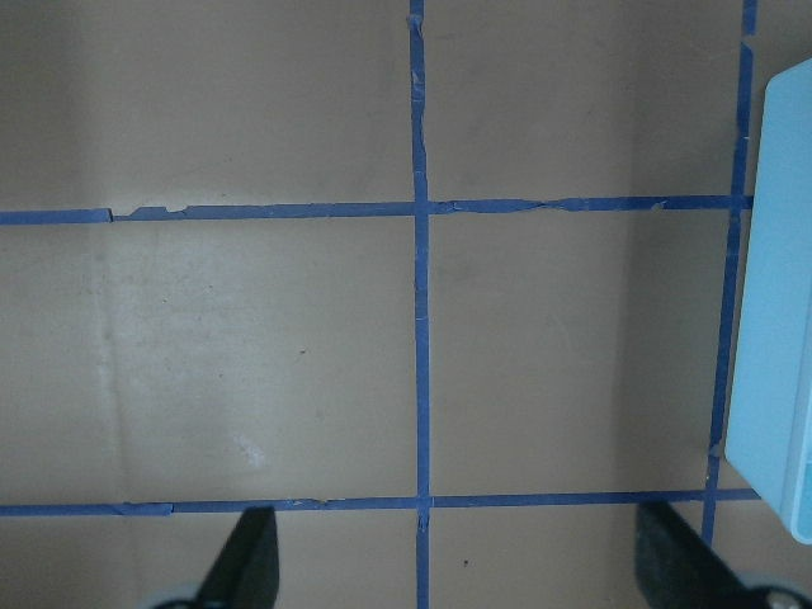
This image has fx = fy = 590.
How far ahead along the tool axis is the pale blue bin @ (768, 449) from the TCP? 252 mm forward.
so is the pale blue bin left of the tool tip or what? No.
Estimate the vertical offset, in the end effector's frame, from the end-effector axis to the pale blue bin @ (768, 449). 74 mm down.
